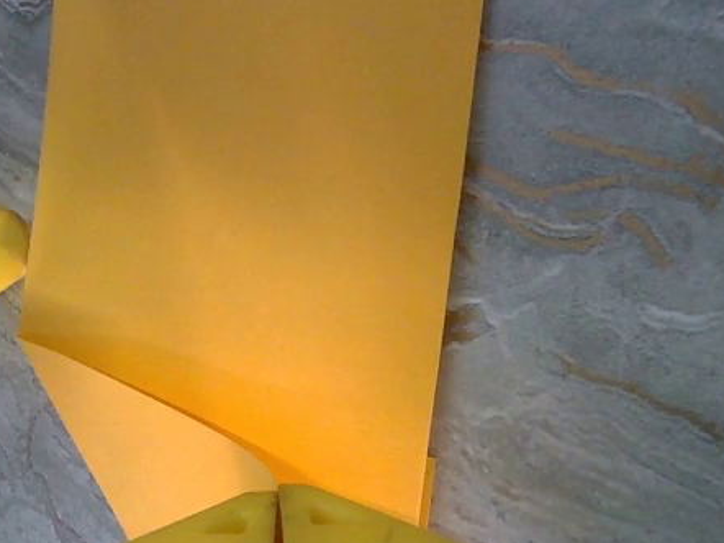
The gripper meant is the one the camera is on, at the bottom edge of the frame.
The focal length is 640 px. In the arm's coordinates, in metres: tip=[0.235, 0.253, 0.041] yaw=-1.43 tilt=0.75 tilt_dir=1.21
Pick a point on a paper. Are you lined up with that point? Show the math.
Paper: pixel (264, 45)
Spot straight below the gripper: (364, 466)
Gap right in the picture ≈ -0.020 m
Gap up in the picture ≈ 0.075 m
Picture right, in the arm's axes = (cos(yaw), sin(yaw)) = (cos(-1.43), sin(-1.43)) = (0.140, -0.990)
Picture up, in the arm's axes = (-sin(yaw), cos(yaw)) = (0.990, 0.140)
Move = gap right * picture right + gap up * picture up = -0.020 * (0.140, -0.990) + 0.075 * (0.990, 0.140) = (0.071, 0.030) m
New position = tip + move = (0.235, 0.253) + (0.071, 0.030) = (0.306, 0.283) m
Distance to move = sqrt(0.071^2 + 0.030^2) = 0.077 m
Lined up (within 0.02 m)? 0.077 >= 0.02, so no
